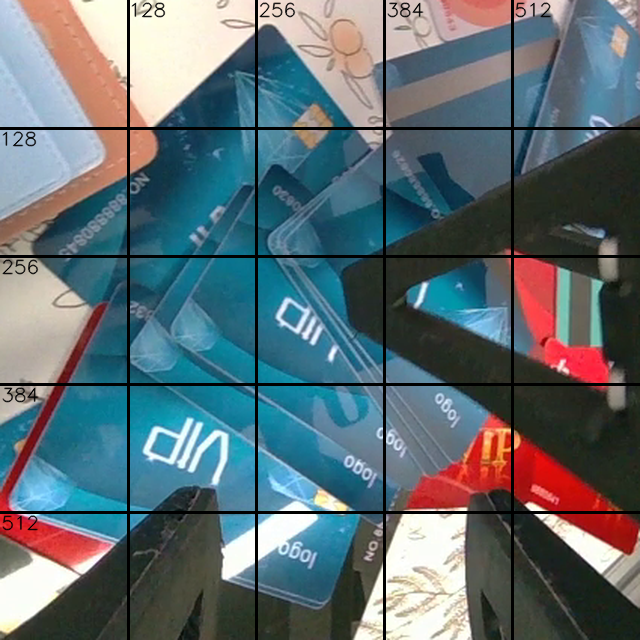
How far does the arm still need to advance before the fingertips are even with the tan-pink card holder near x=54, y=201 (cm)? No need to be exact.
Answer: 6
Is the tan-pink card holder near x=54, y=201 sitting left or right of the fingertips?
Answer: left
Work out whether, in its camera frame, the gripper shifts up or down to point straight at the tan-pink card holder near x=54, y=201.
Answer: up
